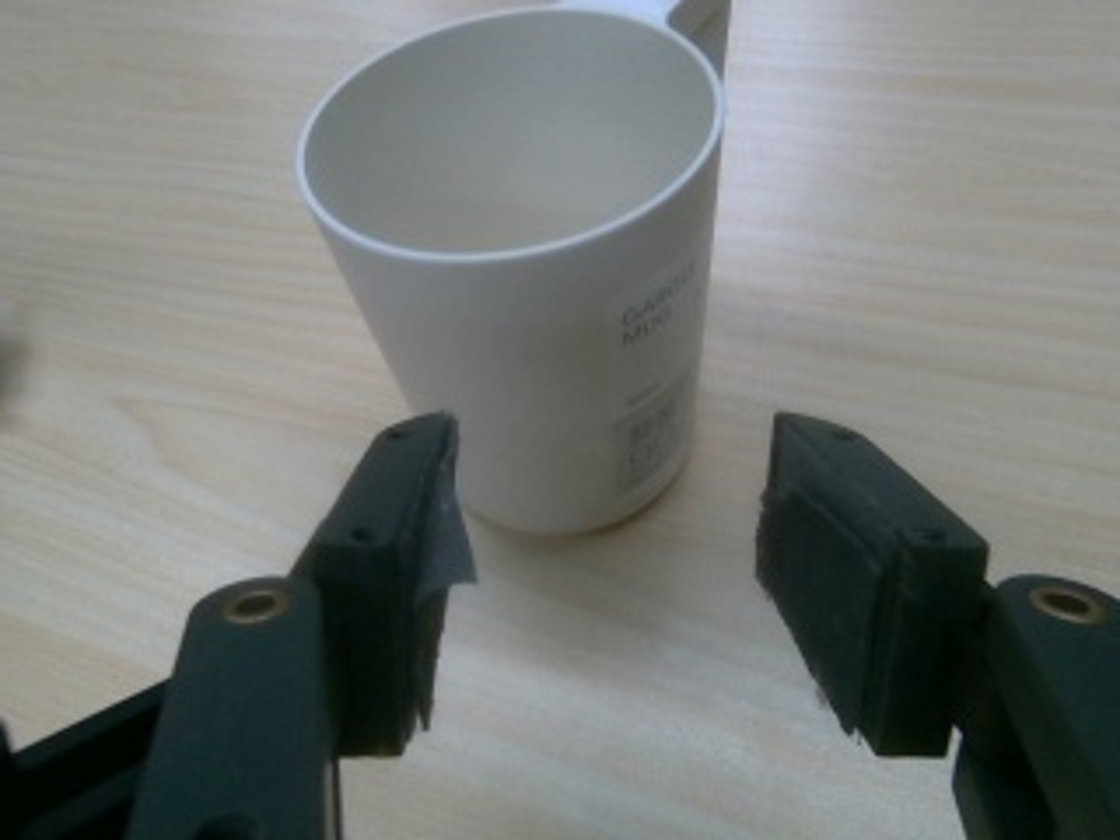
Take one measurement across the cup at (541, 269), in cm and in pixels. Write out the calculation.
Actual span ≈ 6.7 cm
Edges: (333, 253), (706, 282)
Apparent span = √((706 - 333)² + (282 - 253)²) = 374 px
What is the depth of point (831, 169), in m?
0.267
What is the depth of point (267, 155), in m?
0.316
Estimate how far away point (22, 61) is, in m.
0.403
